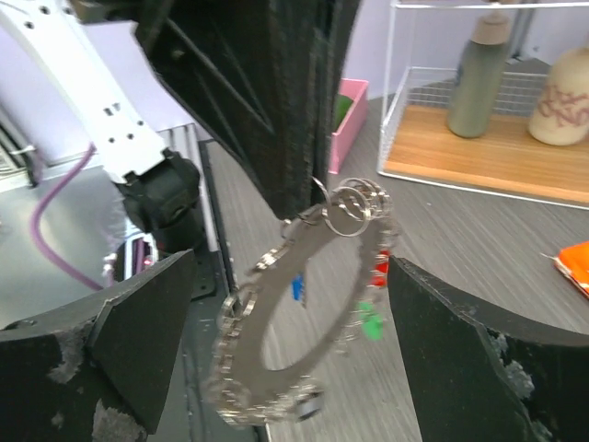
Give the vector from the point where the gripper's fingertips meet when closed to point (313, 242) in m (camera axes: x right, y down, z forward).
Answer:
(0.011, -0.008, 0.011)

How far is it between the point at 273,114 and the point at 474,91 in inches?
19.93

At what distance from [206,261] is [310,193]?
365mm

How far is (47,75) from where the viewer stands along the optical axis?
330 mm

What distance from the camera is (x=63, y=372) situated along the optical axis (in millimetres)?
66

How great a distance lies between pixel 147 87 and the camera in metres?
0.644

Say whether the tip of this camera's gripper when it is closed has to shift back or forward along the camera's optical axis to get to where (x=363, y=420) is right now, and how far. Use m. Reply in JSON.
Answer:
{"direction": "forward", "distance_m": 0.187}

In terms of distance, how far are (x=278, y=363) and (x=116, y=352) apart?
1.051 feet

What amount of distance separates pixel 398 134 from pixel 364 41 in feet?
0.716

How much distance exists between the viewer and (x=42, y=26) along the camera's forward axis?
30.7 centimetres

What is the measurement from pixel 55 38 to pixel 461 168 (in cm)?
51.2

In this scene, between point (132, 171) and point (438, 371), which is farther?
point (132, 171)

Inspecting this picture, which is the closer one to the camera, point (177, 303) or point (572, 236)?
point (177, 303)

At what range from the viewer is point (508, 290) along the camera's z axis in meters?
0.406

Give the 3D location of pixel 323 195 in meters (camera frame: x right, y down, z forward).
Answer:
(0.011, -0.010, 0.143)

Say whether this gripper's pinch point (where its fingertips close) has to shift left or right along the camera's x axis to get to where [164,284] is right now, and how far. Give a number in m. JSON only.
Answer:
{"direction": "left", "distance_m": 0.040}

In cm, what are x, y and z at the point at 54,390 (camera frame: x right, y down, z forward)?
(-4.3, 3.1, 6.4)

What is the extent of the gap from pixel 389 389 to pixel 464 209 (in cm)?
26.9

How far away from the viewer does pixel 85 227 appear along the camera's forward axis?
55.4 cm

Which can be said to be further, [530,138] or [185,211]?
[530,138]

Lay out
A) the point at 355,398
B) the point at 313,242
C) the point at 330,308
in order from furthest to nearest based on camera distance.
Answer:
1. the point at 330,308
2. the point at 355,398
3. the point at 313,242

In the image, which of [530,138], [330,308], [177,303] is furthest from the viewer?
[530,138]

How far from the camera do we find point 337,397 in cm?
35.2

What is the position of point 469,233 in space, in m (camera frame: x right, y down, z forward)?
(0.226, 0.017, 0.465)

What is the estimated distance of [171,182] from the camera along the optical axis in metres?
0.398

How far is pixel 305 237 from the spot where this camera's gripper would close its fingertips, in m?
0.015

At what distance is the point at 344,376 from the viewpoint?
1.198 feet
